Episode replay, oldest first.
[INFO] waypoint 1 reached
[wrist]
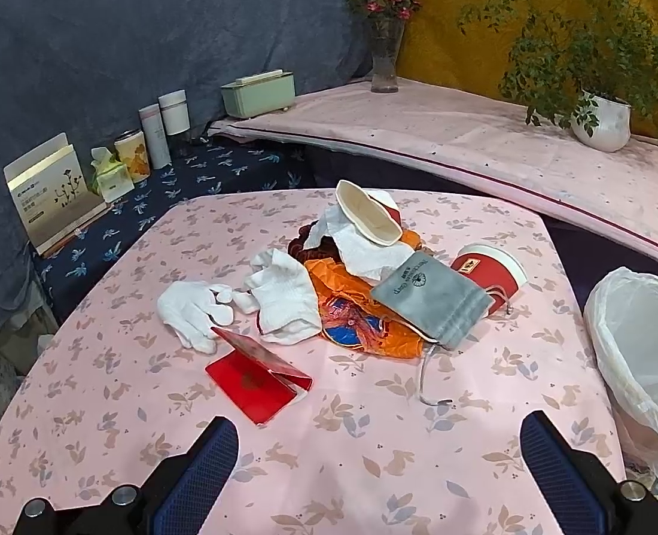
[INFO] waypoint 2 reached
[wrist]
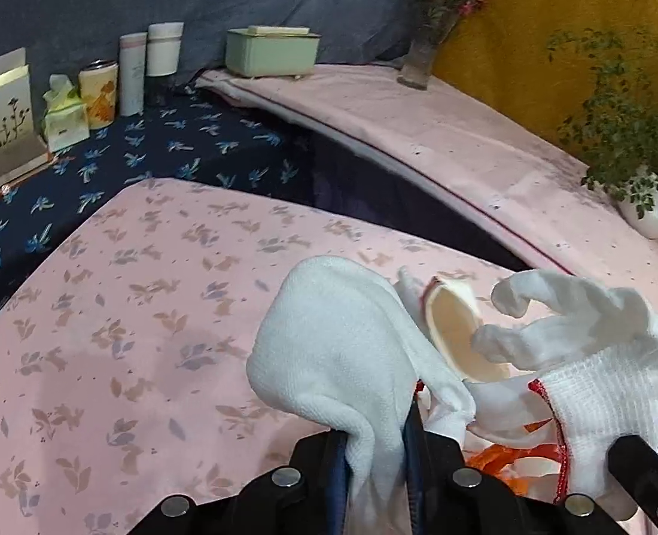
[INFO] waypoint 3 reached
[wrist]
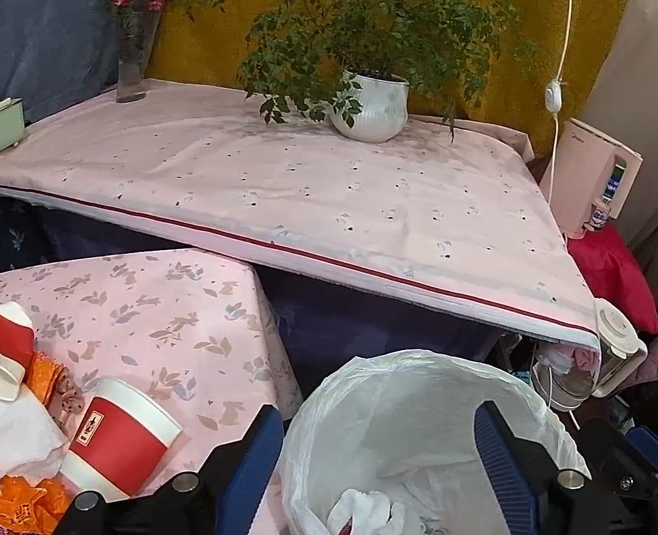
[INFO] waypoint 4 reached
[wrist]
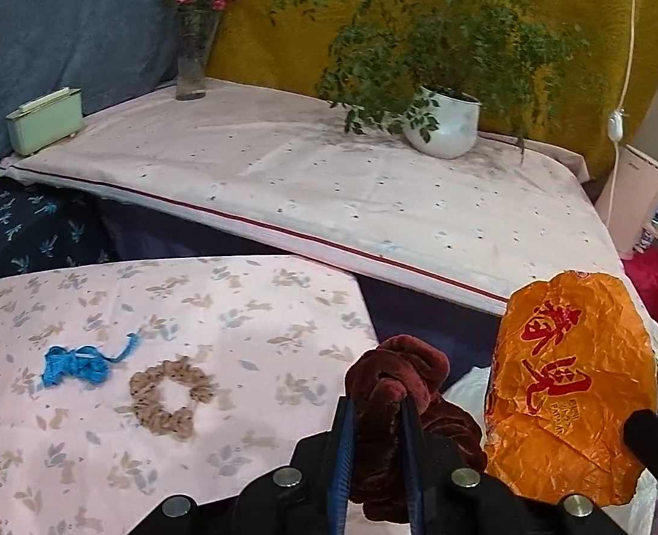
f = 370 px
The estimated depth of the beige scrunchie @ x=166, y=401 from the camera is 28 centimetres.
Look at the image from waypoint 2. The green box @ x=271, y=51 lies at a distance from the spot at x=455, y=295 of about 74 centimetres.
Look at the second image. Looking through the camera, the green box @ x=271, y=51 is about 71 centimetres away.
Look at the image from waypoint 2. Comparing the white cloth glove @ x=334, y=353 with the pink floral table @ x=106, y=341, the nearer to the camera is the white cloth glove.
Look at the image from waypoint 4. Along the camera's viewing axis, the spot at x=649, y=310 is 60 centimetres out.
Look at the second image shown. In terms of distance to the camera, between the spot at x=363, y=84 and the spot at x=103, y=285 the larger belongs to the spot at x=363, y=84.
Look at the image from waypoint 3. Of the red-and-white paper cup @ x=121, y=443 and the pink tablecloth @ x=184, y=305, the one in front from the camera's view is the red-and-white paper cup.
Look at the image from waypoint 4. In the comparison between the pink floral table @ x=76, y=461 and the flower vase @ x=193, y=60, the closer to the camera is the pink floral table.
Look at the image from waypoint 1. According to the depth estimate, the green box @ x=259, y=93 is 95 centimetres from the camera.
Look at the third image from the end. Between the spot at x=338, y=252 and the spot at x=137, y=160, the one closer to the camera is the spot at x=338, y=252.
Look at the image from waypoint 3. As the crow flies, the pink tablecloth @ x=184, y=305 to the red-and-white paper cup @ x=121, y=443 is 17 centimetres.
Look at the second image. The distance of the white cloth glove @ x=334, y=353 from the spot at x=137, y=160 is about 60 centimetres.
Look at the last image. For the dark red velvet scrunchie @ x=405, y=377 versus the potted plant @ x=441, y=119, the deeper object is the potted plant.
